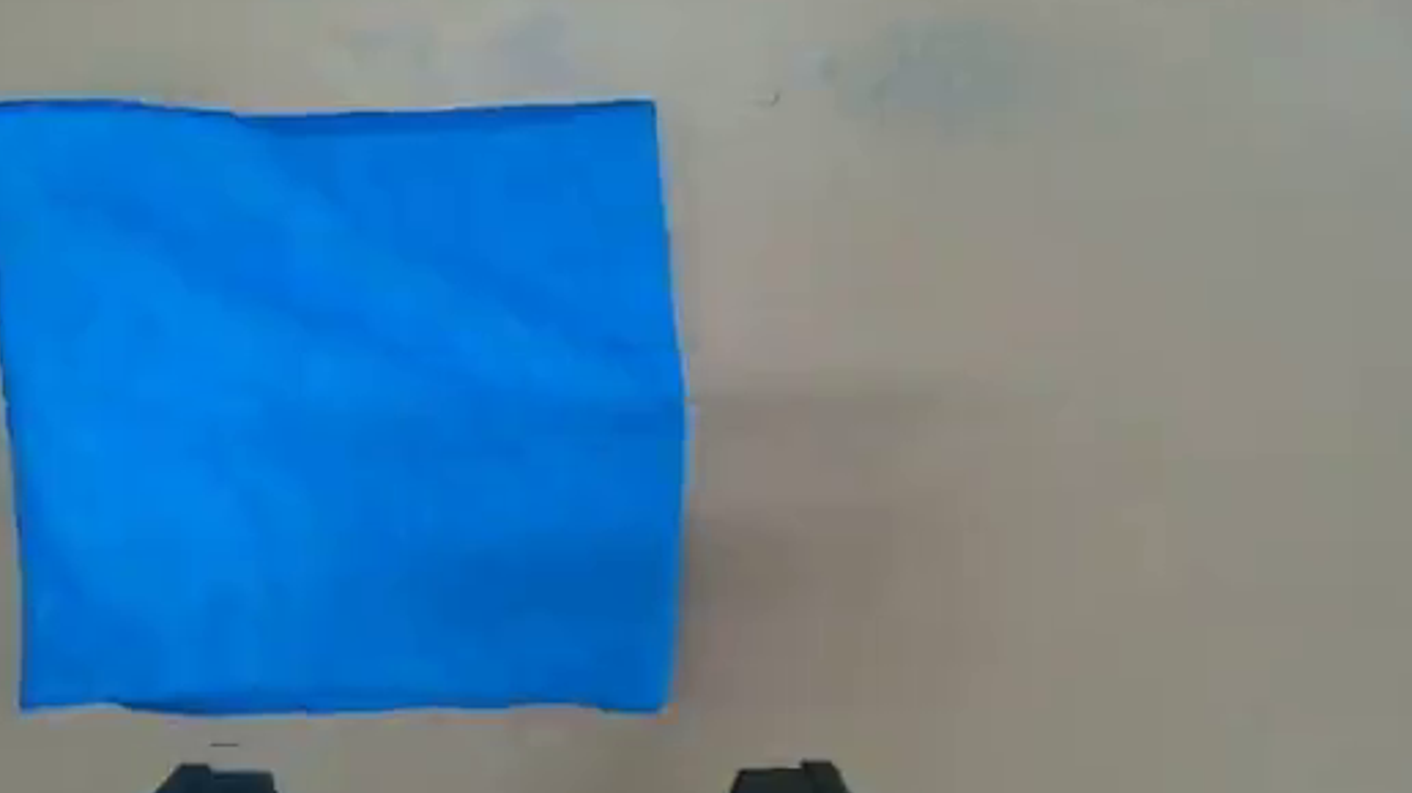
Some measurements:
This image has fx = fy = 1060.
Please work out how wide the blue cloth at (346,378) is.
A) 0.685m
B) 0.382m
B
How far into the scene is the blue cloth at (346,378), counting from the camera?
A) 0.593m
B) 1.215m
A
